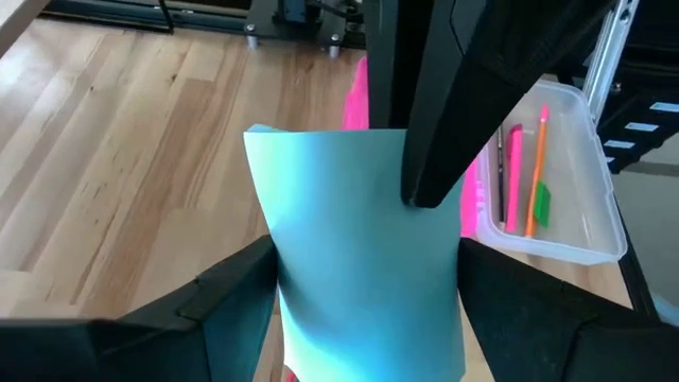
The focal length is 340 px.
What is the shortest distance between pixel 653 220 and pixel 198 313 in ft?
5.856

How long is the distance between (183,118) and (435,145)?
383mm

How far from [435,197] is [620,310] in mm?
40

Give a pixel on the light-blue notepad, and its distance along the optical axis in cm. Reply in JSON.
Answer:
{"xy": [361, 244], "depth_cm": 8.4}

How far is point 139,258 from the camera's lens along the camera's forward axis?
12.10 inches

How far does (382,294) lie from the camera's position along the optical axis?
86 mm

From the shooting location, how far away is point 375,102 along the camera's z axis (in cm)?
10.2

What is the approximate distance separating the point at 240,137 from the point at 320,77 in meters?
0.134

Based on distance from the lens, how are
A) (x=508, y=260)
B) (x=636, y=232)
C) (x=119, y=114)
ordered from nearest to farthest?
(x=508, y=260)
(x=119, y=114)
(x=636, y=232)

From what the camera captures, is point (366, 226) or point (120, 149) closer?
point (366, 226)

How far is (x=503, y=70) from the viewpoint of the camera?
67mm

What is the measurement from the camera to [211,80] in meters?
0.423

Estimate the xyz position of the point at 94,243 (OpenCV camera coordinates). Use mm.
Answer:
(-225, 45, 310)

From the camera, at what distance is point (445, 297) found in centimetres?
9.3

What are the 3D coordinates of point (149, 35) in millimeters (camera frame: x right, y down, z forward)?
(-258, -213, 456)

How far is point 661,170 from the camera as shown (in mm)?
1470

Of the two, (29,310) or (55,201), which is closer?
(29,310)

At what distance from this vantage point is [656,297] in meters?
0.332
